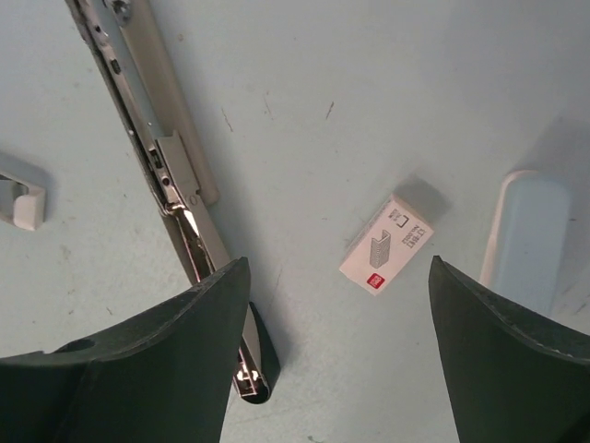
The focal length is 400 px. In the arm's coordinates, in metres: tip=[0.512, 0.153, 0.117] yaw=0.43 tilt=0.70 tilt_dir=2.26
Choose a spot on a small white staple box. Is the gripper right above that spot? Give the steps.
Small white staple box: pixel (397, 231)
Going straight down, the gripper lands at: (370, 217)
Gap right in the image ≈ 0.016 m
Gap up in the image ≈ -0.006 m
Image right, in the arm's axes = (cos(yaw), sin(yaw)) = (cos(0.43), sin(0.43)) = (0.909, 0.417)
Image up, in the arm's axes = (-sin(yaw), cos(yaw)) = (-0.417, 0.909)
Move = gap right × image right + gap up × image up = 0.016 × (0.909, 0.417) + (-0.006) × (-0.417, 0.909) = (0.017, 0.001) m
New position = tip + move = (0.512, 0.153) + (0.017, 0.001) = (0.529, 0.154) m
Distance to move = √(0.017² + 0.001²) = 0.017 m
Lined up (within 0.02 m)? 0.017 < 0.02, so yes
